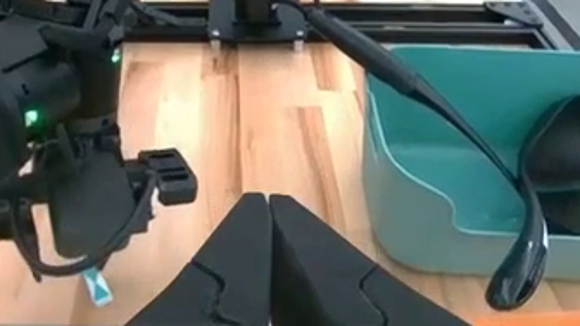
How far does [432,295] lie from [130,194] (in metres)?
0.27

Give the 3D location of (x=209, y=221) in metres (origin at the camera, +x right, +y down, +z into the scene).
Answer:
(-0.075, 0.053, 0.513)

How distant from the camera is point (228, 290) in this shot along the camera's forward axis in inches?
2.67

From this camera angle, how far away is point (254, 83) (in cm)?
66.6

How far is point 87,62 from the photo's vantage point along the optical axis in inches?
12.27

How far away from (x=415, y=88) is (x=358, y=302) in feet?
1.42

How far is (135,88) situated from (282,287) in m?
0.59

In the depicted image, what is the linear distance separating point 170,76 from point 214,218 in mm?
229

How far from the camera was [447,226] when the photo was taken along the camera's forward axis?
43.0 cm

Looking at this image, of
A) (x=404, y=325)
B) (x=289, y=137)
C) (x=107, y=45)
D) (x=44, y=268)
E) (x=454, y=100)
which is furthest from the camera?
(x=289, y=137)

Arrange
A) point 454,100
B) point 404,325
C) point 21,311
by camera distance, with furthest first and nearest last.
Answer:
1. point 454,100
2. point 21,311
3. point 404,325

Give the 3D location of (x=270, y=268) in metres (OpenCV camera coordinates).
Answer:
(-0.003, 0.014, 0.076)

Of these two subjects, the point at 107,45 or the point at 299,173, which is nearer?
the point at 107,45

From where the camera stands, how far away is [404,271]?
49.5 centimetres

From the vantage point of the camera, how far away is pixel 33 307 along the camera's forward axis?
43.3cm

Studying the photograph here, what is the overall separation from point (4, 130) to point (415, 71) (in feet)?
1.13

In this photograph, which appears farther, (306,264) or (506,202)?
(506,202)

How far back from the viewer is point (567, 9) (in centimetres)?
268.7

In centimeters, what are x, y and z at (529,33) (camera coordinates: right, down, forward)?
(31.0, -17.2, 76.2)

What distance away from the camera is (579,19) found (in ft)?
8.62

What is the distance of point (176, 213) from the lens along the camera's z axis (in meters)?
0.52

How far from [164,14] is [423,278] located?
0.46 meters

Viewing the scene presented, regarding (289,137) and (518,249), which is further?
(289,137)
